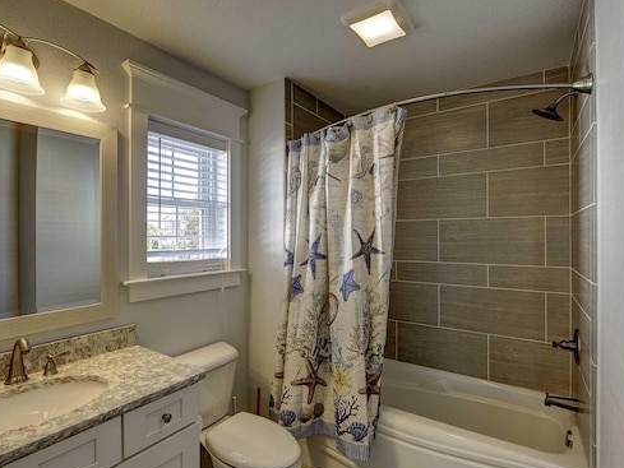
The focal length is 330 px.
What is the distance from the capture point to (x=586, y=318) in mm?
1448

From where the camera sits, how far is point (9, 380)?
1.10 metres

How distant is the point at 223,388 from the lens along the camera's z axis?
177cm

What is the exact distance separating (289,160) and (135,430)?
1.53 meters

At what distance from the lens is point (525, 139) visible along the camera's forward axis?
6.92 ft

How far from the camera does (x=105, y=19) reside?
58.9 inches

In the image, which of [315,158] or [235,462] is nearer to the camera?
[235,462]

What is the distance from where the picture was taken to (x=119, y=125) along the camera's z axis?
5.08 ft

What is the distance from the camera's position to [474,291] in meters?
2.23

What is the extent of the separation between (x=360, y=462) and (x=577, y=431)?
41.1 inches

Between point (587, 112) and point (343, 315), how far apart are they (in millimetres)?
1334

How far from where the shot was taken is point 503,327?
2.13 meters

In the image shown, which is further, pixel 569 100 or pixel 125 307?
pixel 569 100

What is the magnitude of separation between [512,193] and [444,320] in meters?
0.92

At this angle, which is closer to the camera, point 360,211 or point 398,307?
point 360,211

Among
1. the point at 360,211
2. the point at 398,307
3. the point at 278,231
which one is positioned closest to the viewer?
the point at 360,211

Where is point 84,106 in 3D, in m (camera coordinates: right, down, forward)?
(-0.96, -0.54, 1.38)

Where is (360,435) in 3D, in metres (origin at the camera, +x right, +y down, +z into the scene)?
(0.23, 0.99, 1.60)

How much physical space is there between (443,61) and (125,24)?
5.41 ft

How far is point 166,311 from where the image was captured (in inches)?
67.1

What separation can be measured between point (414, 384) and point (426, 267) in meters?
0.82

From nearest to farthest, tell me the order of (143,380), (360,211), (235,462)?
(143,380) < (235,462) < (360,211)

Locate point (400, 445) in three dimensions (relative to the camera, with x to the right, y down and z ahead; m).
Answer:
(0.43, 1.04, 1.62)
